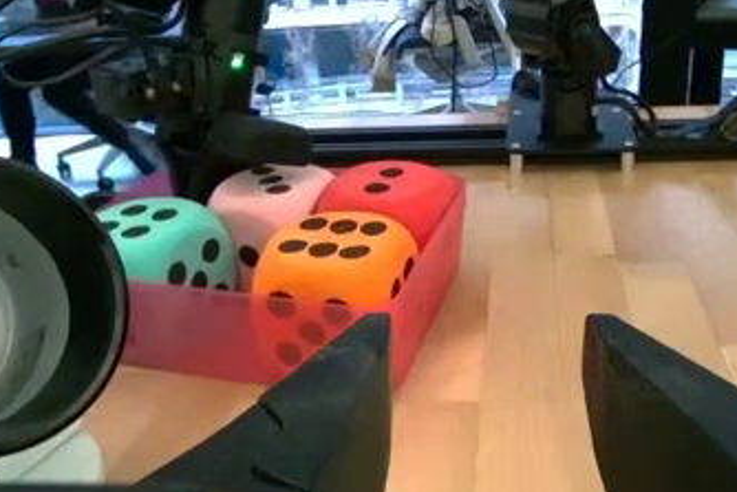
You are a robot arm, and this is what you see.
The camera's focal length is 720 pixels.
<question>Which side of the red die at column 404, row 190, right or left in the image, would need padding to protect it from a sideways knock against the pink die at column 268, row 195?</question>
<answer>left</answer>
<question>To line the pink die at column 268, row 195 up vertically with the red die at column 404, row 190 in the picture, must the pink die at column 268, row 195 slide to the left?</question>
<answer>no</answer>
